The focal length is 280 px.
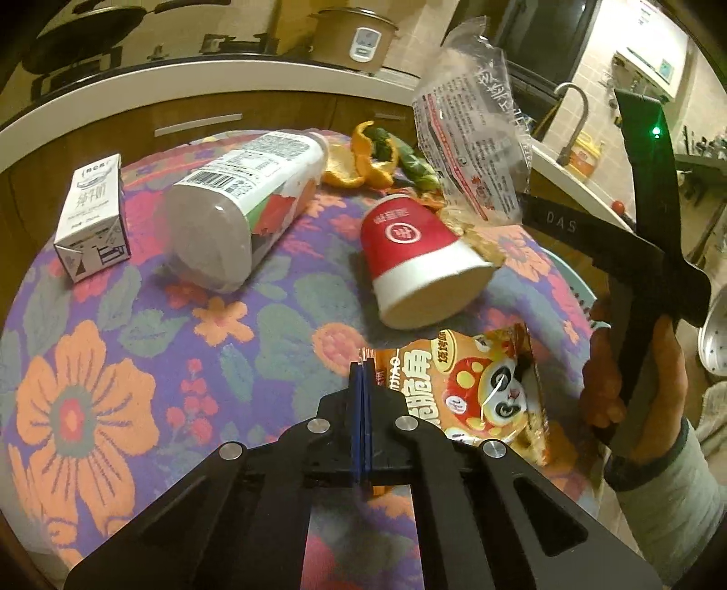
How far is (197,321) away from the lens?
0.446 ft

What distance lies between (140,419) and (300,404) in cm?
8.3

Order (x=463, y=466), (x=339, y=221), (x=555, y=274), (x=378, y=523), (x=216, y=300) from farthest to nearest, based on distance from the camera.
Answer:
(x=555, y=274)
(x=339, y=221)
(x=216, y=300)
(x=378, y=523)
(x=463, y=466)

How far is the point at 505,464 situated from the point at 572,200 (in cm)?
87.5

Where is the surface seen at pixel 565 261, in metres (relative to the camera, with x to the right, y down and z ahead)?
(0.647, -0.128, 0.722)

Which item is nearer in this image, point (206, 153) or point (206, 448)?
point (206, 448)

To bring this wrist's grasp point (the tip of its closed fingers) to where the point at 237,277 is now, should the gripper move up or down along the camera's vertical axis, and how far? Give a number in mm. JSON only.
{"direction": "up", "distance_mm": 48}

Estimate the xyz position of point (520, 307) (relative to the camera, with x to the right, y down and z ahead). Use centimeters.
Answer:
(14.4, 0.6, 22.8)

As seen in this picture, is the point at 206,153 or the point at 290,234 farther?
the point at 206,153

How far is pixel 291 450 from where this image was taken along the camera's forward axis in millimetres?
67

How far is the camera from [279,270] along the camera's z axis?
0.176 m

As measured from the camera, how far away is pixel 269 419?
0.116 metres

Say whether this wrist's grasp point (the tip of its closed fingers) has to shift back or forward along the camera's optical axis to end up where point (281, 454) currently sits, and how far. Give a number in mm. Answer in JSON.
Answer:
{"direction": "back", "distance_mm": 65}

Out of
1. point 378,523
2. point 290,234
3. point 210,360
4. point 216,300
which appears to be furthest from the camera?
point 290,234

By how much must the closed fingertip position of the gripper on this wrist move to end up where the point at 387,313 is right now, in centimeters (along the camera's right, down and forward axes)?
(1.3, -2.8, 1.7)

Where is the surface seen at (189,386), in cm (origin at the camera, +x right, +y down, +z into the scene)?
(-8.5, 4.2, 11.2)

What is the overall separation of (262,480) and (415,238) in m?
0.141

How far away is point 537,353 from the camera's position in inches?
7.68

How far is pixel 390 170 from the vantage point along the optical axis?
0.284 metres

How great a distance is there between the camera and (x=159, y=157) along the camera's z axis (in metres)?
0.238

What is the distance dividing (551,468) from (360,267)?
19.9 cm

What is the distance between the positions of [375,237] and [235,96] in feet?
1.182

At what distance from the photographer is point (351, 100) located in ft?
1.612

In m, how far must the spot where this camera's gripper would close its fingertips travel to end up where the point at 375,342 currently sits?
0.033

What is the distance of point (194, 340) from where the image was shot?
12.8 cm

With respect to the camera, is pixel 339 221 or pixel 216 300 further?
pixel 339 221

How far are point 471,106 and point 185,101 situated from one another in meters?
0.361
